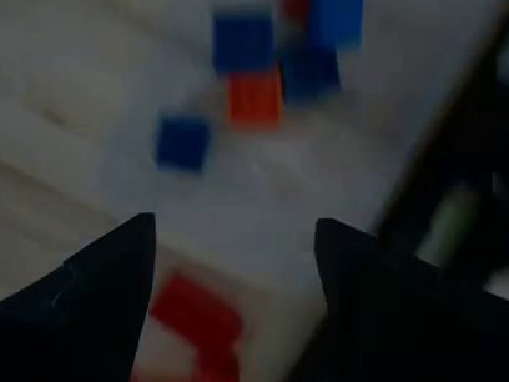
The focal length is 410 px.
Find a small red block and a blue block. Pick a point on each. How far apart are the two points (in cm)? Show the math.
Small red block: pixel (191, 311), depth ≈ 28.5 cm
Blue block: pixel (182, 145), depth ≈ 25.7 cm
Gap across the image ≈ 11.6 cm
Depth gap = 28.5 - 25.7 = 2.8 cm
Total distance = √(gap across the image² + depth gap²) = √(11.6² + 2.8²) = 11.9 cm
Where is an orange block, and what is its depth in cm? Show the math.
Location: (255, 88)
Opposite edges: (229, 100), (281, 97)
Size in pixels = √((281 - 229)² + (100 - 97)²) = 52 px
Real size ≈ 3.1 cm
Distance = focal length × real size / size in pixels = 410 × 3.1 / 52 = 24.4 cm
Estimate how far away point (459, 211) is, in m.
0.264
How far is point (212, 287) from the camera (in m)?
0.302
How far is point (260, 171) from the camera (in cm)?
28.0
